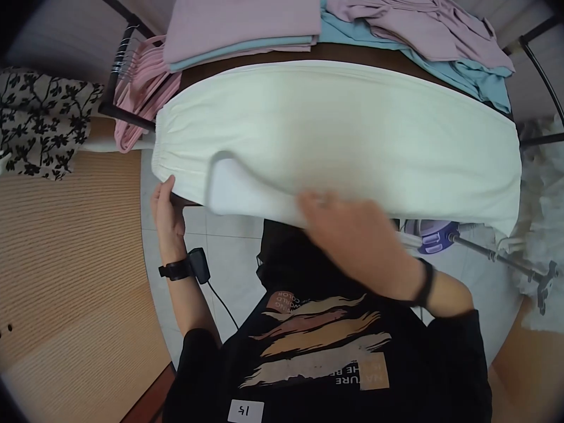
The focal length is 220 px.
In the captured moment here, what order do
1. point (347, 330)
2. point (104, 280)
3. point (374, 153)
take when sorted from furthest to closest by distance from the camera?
point (104, 280)
point (374, 153)
point (347, 330)

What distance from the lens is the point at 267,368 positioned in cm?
19.8

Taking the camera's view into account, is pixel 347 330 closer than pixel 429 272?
No

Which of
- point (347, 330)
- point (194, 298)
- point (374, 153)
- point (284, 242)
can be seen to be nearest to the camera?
point (347, 330)

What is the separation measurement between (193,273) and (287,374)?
0.929 feet

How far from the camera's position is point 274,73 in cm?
32.3

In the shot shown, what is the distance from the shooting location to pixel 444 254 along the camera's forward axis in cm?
107.6

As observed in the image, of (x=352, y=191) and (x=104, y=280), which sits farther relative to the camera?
(x=104, y=280)

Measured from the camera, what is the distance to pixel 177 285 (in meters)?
0.371

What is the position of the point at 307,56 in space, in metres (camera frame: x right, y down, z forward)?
(0.042, -0.285, 0.321)

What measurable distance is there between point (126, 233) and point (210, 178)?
1.279 meters

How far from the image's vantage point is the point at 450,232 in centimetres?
75.6

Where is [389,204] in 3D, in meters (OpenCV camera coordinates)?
(0.178, -0.013, 0.329)

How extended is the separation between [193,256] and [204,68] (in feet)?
1.260

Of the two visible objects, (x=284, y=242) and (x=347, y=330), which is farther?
(x=284, y=242)

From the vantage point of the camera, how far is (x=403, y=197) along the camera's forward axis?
32.3 centimetres

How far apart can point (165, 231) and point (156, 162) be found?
0.480ft

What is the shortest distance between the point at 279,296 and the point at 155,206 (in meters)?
0.290

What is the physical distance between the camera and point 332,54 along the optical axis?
315mm

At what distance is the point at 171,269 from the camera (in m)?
0.373

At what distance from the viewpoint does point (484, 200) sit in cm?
29.7

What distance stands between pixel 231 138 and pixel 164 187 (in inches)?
6.35

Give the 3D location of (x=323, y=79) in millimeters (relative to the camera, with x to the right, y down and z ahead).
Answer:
(65, -221, 308)
